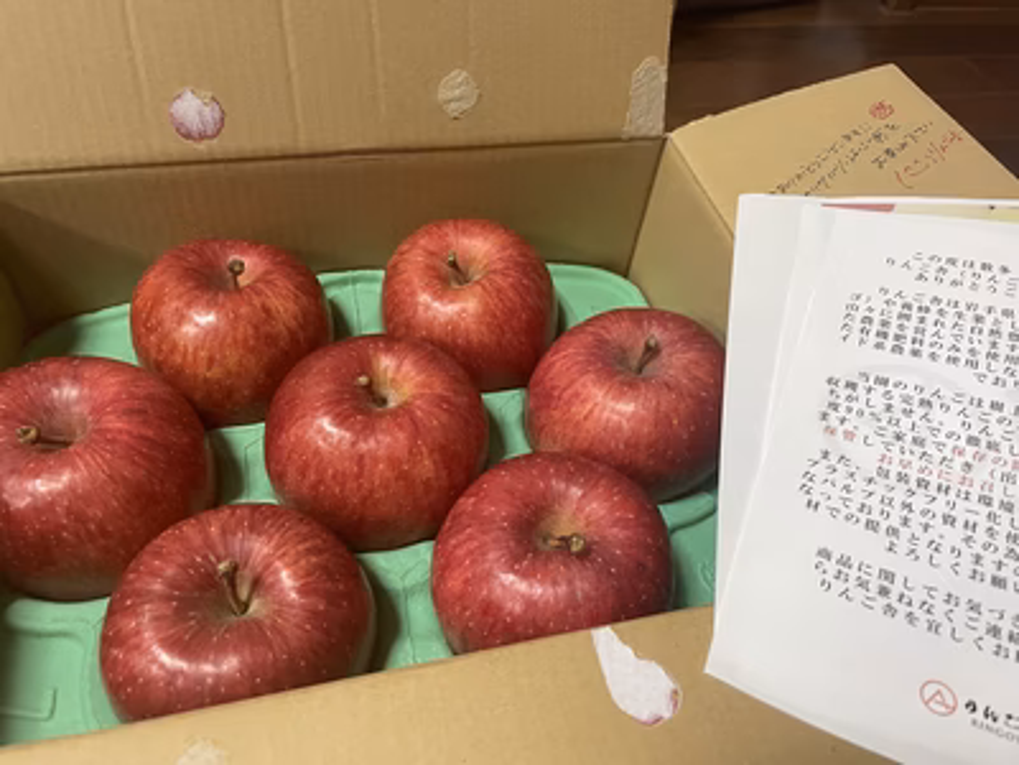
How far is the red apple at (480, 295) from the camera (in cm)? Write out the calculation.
Edges: (381, 305), (558, 306)
Actual size ≈ 8.7 cm
Size in the image = √((558 − 381)² + (306 − 305)²) = 177 px
Focal length ≈ 770 px
Distance = focal length × actual size / size in the image = 770 × 8.7 / 177 = 37.8 cm
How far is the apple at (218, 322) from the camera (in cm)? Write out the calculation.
Edges: (157, 258), (288, 372)
Actual size ≈ 7.9 cm
Size in the image = √((288 − 157)² + (372 − 258)²) = 174 px
Distance = focal length × actual size / size in the image = 770 × 7.9 / 174 = 35.0 cm
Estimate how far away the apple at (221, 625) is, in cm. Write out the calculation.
Edges: (104, 614), (375, 614)
Actual size ≈ 9.0 cm
Size in the image = 375 − 104 = 271 px
Distance = focal length × actual size / size in the image = 770 × 9.0 / 271 = 25.6 cm
